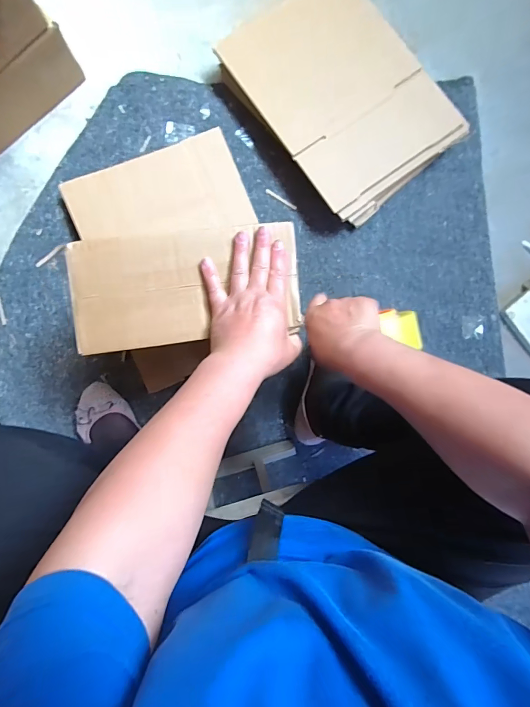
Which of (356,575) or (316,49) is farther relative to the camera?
(316,49)

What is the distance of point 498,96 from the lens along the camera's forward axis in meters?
0.75

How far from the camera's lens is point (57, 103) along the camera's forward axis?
2.200 feet

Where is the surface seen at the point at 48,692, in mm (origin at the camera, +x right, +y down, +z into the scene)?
(-104, 162, 187)

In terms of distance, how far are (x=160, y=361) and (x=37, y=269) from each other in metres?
0.27

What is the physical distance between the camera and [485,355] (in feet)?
2.39

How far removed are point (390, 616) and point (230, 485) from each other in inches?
19.40

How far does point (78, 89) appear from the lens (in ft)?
2.21

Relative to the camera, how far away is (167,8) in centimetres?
70.3

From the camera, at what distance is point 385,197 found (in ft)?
2.26

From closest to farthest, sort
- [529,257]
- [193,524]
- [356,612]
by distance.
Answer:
[356,612] < [193,524] < [529,257]

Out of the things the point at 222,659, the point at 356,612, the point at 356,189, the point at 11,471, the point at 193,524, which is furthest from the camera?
the point at 356,189

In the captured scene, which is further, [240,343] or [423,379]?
[240,343]

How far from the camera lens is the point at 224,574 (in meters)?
0.30

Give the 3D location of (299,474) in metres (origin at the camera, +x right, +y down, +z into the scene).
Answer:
(0.064, 0.222, 0.710)

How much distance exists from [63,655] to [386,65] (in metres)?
0.88

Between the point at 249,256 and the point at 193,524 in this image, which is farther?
the point at 249,256

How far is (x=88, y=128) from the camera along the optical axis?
2.086ft

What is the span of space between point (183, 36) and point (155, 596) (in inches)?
36.26

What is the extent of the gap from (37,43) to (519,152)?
0.92 m

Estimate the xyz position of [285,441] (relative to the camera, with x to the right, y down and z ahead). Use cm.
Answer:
(3.8, 16.0, 70.2)

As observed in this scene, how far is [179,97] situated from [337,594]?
78.4cm

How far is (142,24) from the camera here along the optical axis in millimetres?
696
